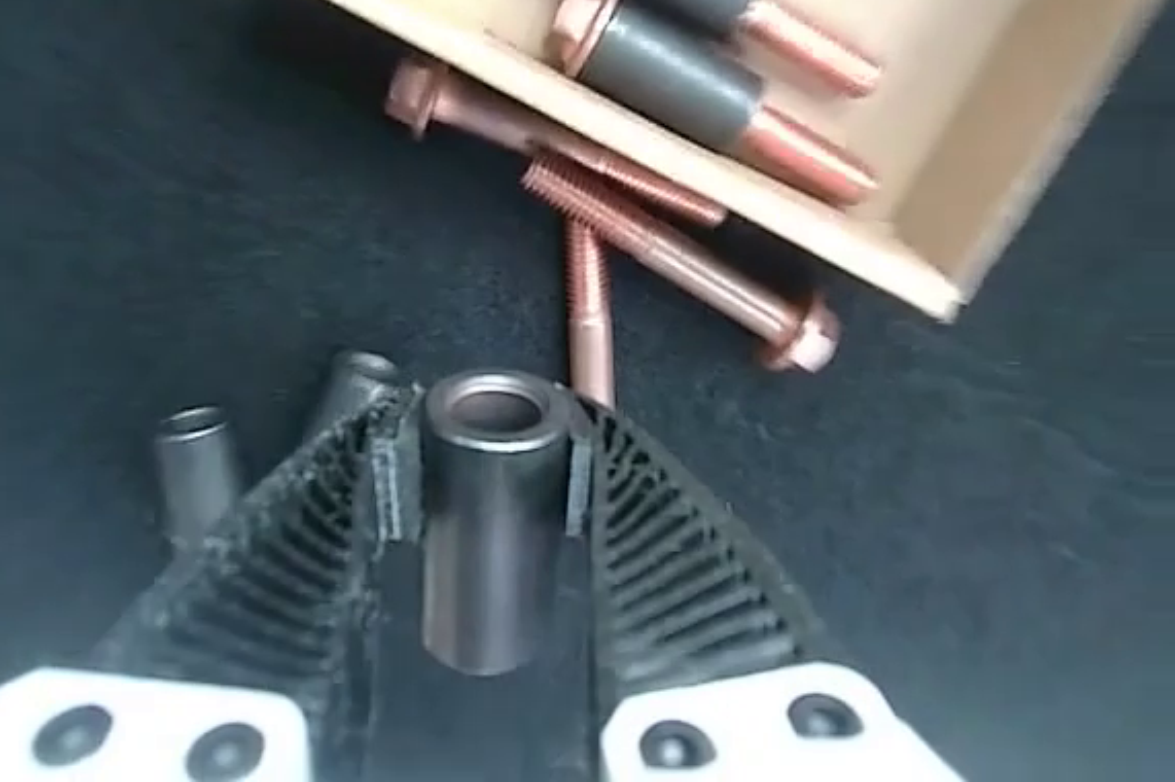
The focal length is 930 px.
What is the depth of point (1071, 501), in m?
0.223
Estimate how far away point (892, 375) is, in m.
0.218
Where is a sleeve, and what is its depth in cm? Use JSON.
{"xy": [480, 562], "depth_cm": 12.3}
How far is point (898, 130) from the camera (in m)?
0.199
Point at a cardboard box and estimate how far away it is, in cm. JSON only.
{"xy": [1011, 83], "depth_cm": 18.9}
